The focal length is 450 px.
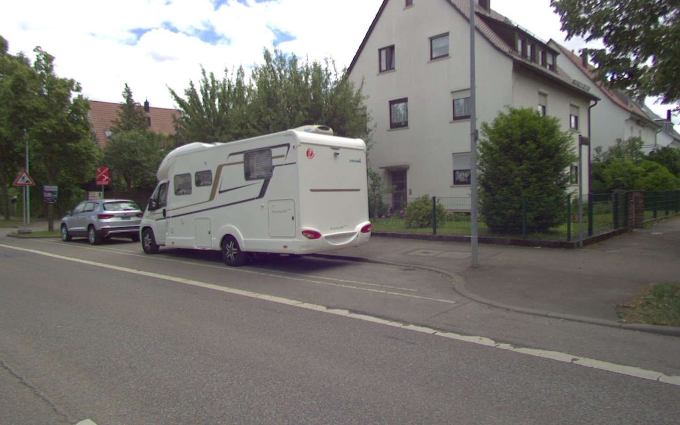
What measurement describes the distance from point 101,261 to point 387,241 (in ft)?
25.4

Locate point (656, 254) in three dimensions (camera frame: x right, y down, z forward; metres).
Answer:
(6.51, 0.82, 9.61)

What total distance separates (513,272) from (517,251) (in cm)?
247

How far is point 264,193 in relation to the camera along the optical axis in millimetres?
9311

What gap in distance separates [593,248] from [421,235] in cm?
431

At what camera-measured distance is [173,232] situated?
38.1ft

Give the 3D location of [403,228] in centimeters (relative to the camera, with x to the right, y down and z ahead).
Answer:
(211, 51, 1519)

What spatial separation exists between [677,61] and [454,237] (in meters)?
7.11

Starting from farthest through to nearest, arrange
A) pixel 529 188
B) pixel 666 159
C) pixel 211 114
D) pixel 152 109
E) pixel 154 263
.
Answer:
pixel 152 109 → pixel 666 159 → pixel 211 114 → pixel 529 188 → pixel 154 263

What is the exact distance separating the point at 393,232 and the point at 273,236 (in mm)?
5504

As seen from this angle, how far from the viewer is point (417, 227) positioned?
51.6 ft

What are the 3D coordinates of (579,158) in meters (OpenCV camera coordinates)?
(5.46, -1.21, 10.48)

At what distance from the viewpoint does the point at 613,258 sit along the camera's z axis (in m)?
9.33

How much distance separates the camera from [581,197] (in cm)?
1063

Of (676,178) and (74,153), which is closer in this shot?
(74,153)

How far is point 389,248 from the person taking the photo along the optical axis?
1205 centimetres

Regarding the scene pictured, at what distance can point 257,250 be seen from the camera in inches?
375

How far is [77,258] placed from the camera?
485 inches

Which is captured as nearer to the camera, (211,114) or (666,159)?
(211,114)

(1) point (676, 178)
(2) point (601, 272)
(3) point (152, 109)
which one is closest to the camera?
(2) point (601, 272)

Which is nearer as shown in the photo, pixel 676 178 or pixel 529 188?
pixel 529 188

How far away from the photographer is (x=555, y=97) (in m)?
21.9

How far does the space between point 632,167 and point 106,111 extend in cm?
5007
